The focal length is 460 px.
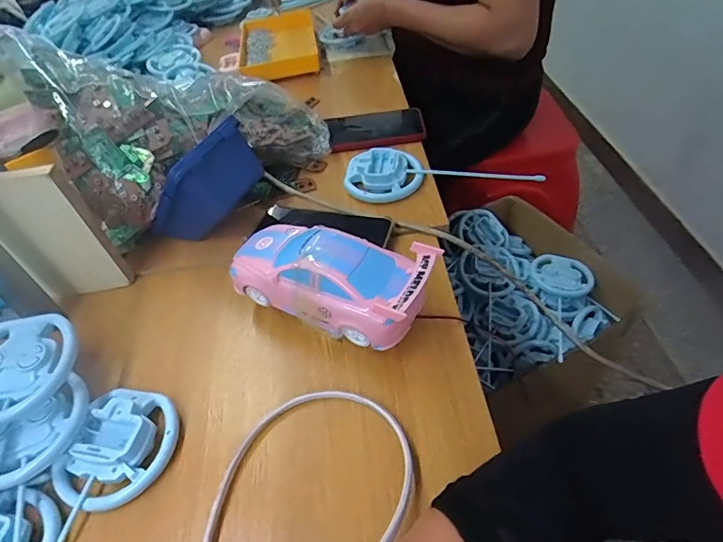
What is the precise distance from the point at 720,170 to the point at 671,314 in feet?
1.116

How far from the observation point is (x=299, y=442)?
0.392 meters

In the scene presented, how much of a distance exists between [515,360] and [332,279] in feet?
1.482

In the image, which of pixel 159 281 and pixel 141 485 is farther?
pixel 159 281

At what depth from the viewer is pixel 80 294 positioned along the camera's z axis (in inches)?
21.48

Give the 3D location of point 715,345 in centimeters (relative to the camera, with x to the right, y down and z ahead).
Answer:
(79.5, 16.7, 104.1)

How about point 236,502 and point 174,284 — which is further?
point 174,284

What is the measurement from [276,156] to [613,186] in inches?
39.88

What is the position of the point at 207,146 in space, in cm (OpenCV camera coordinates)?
(-16.9, -13.7, 50.8)

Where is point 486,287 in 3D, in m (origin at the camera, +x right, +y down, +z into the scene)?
(0.209, 0.027, 0.776)

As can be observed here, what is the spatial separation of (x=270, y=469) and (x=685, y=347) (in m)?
1.089

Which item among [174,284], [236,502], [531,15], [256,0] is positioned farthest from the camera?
[256,0]

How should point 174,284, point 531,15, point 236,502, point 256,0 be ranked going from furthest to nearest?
point 256,0 > point 531,15 > point 174,284 > point 236,502

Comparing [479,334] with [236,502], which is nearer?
[236,502]

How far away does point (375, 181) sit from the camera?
1.957ft

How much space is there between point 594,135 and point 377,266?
109.2 centimetres

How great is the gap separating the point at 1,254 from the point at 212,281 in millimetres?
199

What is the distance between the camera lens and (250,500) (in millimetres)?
363

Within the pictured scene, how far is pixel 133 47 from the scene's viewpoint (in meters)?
0.927

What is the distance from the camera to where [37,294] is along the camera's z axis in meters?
0.484

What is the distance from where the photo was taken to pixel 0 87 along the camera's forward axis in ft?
2.028

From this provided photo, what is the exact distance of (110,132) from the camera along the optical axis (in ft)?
1.728

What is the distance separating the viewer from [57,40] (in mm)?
884
